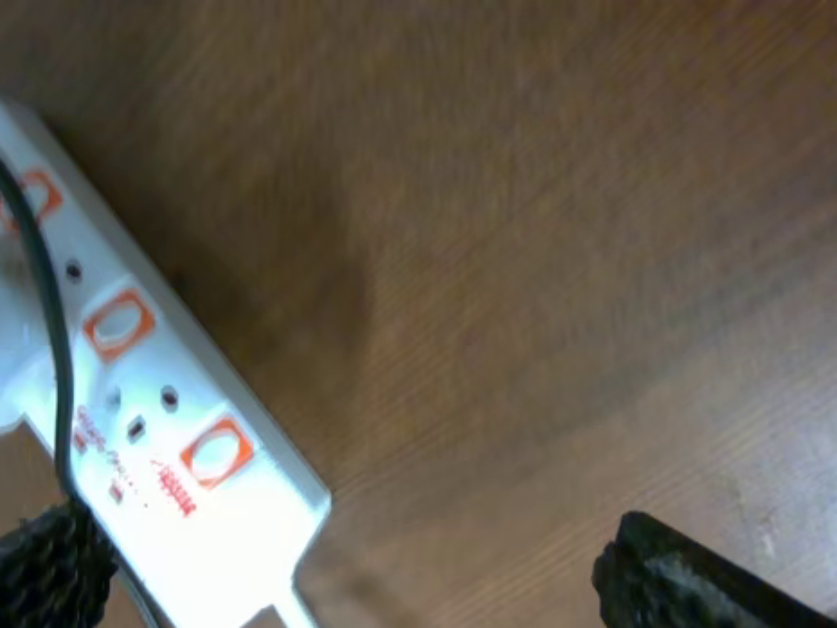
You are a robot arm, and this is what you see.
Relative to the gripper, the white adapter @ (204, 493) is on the left.
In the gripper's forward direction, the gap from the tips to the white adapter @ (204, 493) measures 7.8 cm.
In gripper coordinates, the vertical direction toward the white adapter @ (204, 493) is down.
